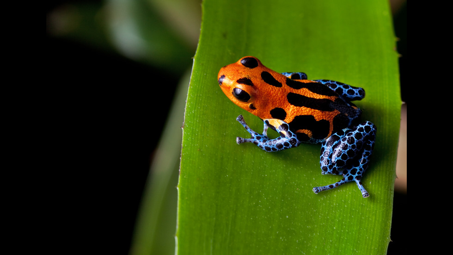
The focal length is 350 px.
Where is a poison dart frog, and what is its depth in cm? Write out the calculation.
Location: (303, 116)
Opposite edges: (222, 67), (369, 156)
Apparent size = √((369 - 222)² + (156 - 67)²) = 172 px
True size ≈ 2.0 cm
Distance from the camera = focal length × true size / apparent size = 350 × 2.0 / 172 = 4.1 cm
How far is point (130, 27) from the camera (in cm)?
5.4
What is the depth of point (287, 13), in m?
0.04
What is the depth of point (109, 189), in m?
0.06
